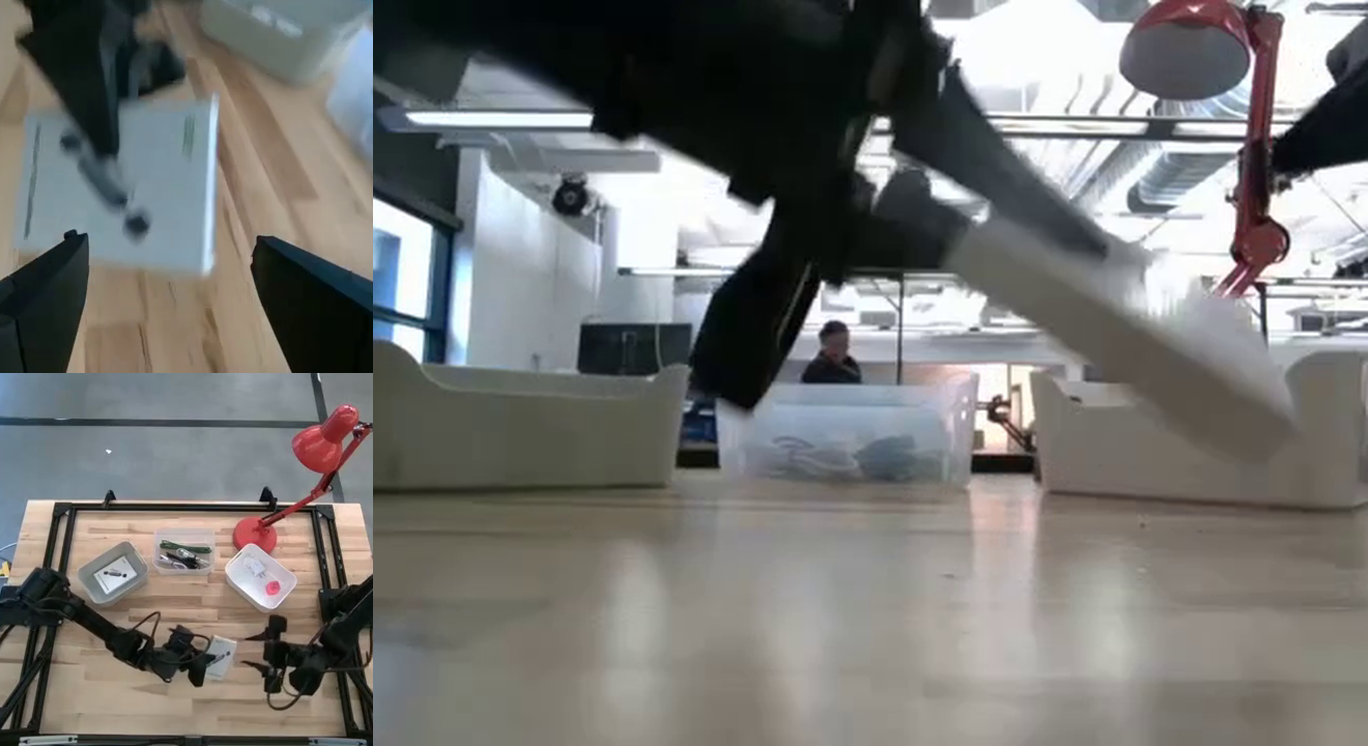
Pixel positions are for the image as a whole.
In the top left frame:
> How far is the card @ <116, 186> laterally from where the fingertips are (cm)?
It's 2.3 centimeters left.
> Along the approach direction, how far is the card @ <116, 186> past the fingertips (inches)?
Close to 2.5 inches.
